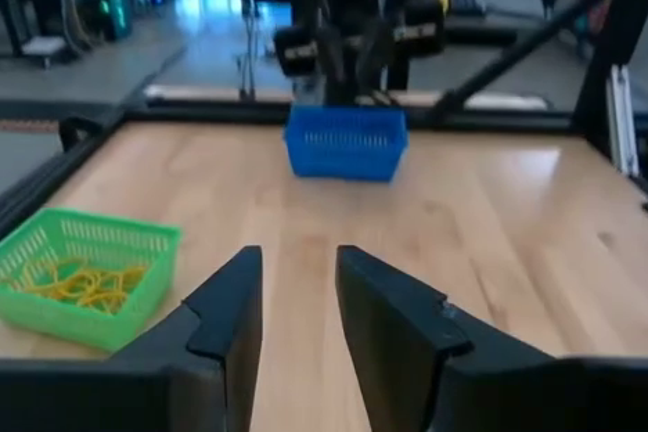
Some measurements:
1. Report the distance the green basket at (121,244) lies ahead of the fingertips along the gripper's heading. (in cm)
About 28.8 cm.
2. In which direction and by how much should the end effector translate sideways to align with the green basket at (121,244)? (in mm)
Left: 142 mm.
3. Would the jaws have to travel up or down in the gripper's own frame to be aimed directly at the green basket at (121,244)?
Down.
